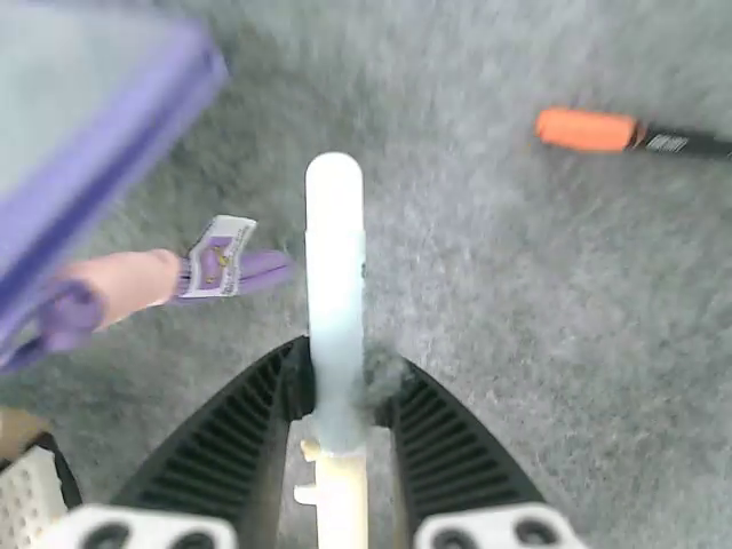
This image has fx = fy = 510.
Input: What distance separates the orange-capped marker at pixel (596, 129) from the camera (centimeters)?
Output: The orange-capped marker at pixel (596, 129) sits 23.6 cm from the camera.
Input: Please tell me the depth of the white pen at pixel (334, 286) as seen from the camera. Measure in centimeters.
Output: From the viewpoint of this photo, the white pen at pixel (334, 286) is 11.0 cm away.
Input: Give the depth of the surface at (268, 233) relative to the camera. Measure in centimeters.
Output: The surface at (268, 233) is at a depth of 25.6 cm.
